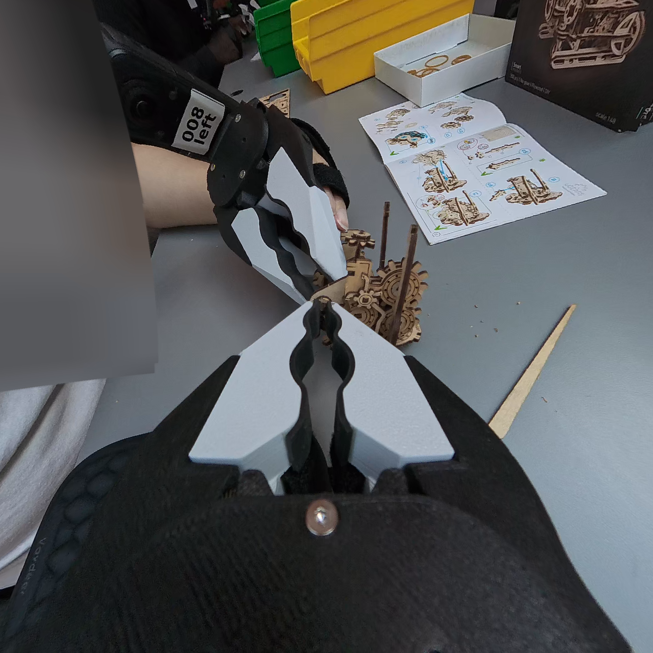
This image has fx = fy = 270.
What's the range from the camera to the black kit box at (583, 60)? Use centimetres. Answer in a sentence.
Seen from the camera, the black kit box at (583, 60) lies at a depth of 26.5 cm.
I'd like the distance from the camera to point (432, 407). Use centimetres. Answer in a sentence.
The camera is separated from point (432, 407) by 7.6 cm.
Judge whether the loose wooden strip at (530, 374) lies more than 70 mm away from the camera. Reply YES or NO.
YES.
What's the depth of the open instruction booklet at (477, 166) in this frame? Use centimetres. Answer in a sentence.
The depth of the open instruction booklet at (477, 166) is 28.0 cm.
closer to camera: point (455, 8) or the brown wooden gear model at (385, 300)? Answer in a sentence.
In this photo, of point (455, 8) and the brown wooden gear model at (385, 300), the one closer to the camera is the brown wooden gear model at (385, 300).
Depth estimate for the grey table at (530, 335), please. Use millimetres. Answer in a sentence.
Looking through the camera, the grey table at (530, 335) is about 175 mm away.
